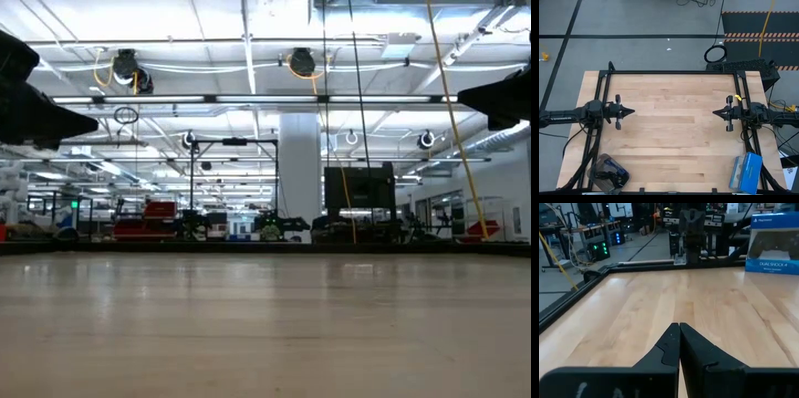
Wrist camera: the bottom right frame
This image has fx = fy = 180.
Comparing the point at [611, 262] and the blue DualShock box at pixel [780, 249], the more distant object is the point at [611, 262].
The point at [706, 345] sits 7 cm from the camera.
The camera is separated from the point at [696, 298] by 49 cm.
